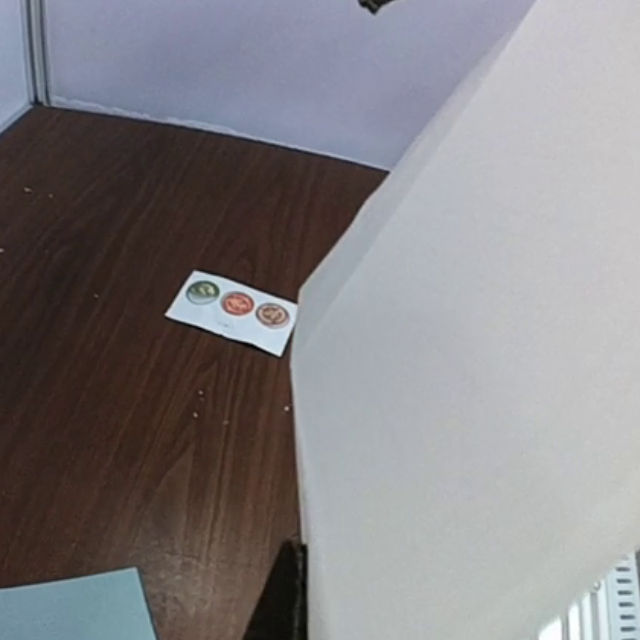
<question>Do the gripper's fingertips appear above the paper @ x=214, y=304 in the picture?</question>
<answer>no</answer>
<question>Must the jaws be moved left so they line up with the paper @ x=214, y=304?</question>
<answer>yes</answer>
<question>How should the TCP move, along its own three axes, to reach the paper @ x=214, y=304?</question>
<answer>3.5 inches to the left / 4.7 inches down / 14.7 inches forward</answer>
